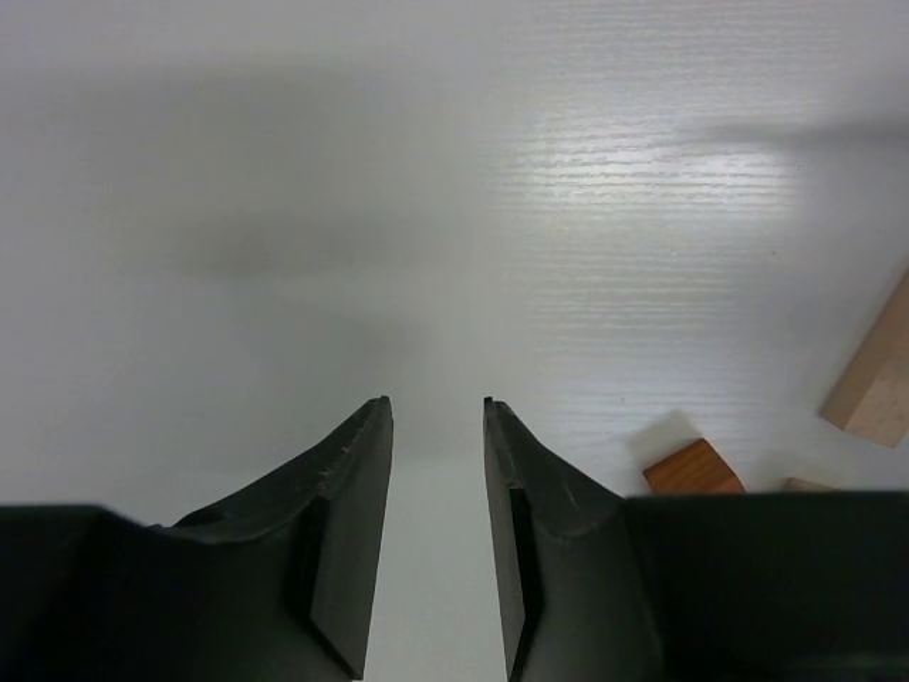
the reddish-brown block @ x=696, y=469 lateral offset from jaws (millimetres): right by 101
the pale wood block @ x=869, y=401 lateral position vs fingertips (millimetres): right by 165
